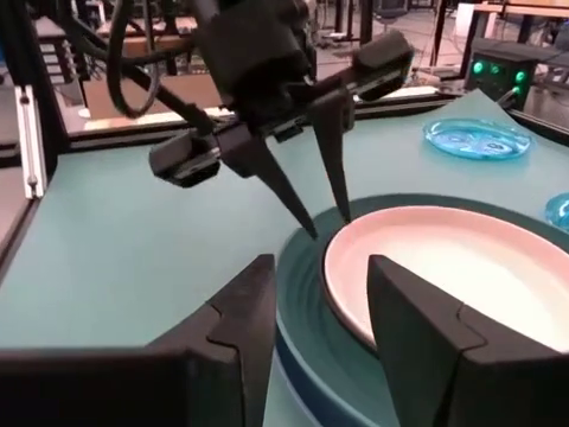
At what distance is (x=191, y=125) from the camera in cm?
60.8

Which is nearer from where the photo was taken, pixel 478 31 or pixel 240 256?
pixel 240 256

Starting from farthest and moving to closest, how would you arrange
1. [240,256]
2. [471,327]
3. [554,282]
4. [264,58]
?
[240,256]
[554,282]
[264,58]
[471,327]

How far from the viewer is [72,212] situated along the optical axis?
43.1 cm

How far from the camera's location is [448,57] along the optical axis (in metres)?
4.444

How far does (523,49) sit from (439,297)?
4.198 meters

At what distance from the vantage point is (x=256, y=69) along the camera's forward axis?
0.219 m

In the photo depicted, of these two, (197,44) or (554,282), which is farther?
(554,282)

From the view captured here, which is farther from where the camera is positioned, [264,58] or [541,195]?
[541,195]

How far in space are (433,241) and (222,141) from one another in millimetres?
196

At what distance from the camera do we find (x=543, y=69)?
11.749 feet

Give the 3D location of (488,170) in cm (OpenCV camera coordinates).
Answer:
(26.9, -5.7, 50.4)

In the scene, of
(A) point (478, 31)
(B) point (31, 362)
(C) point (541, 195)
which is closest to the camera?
(B) point (31, 362)

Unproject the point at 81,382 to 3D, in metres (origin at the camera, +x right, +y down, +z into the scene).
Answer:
(-0.019, 0.015, 0.035)

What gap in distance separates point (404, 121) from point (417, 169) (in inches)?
7.35

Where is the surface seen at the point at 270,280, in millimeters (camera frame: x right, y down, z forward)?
(-3, 16, 90)

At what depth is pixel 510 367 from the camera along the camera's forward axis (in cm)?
5.0

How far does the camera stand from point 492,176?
48.7 centimetres

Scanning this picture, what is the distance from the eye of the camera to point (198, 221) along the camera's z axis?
408 millimetres

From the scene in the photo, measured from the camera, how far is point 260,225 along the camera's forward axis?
0.397 metres

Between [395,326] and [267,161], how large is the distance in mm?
175

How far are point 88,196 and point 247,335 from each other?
1.510 ft

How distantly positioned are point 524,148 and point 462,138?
84mm
